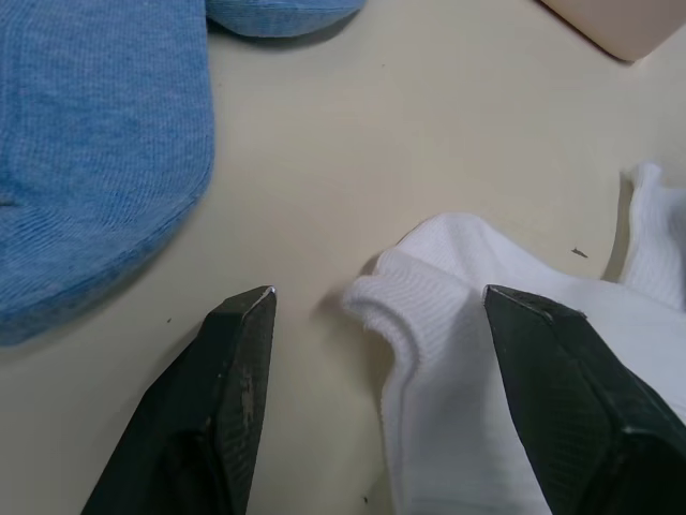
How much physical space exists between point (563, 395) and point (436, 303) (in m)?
0.038

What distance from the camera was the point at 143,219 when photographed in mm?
97

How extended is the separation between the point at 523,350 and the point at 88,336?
0.093 m

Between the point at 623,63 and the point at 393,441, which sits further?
the point at 623,63

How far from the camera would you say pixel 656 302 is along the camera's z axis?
13.7 cm

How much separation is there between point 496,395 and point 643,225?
14.1 centimetres

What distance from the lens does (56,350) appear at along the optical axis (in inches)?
3.62

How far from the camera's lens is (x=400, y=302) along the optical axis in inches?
3.76

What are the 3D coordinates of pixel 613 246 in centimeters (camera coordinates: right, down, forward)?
(11.5, -0.5, 17.9)

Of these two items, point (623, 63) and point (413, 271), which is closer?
point (413, 271)

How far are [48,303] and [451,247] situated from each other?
98mm

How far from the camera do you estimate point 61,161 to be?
0.101 meters

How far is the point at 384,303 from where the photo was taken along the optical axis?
9.4 cm

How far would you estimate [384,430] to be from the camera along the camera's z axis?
4.06 inches

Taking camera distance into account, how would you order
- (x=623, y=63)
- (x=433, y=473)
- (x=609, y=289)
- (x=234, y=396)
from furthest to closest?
(x=623, y=63) → (x=609, y=289) → (x=433, y=473) → (x=234, y=396)

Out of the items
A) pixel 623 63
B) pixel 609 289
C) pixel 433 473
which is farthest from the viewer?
pixel 623 63

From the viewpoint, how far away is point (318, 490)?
0.094 metres

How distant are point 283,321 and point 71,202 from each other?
0.188ft

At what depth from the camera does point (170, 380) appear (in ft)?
0.210

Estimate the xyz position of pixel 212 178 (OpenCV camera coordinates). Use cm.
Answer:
(-3.9, -2.4, 12.5)

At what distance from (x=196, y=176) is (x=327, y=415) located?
0.220 feet

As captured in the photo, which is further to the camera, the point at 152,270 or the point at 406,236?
the point at 406,236

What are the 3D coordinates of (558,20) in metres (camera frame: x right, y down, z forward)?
(0.159, -0.176, 0.309)
